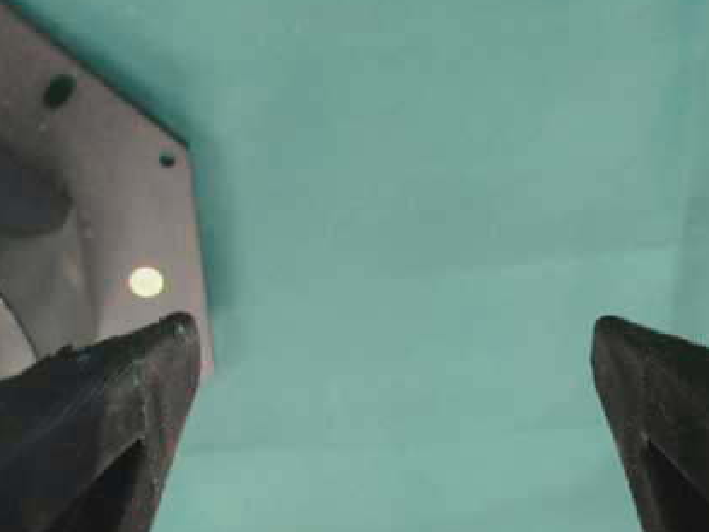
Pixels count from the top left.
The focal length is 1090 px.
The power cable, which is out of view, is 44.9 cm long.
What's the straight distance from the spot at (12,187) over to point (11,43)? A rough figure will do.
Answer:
5 cm
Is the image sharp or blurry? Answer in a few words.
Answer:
Somewhat blurry and soft
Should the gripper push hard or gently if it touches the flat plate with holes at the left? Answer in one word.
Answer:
Gently
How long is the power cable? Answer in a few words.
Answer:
44.9 cm
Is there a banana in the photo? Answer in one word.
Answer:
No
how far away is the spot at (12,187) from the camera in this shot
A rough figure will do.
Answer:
37 cm
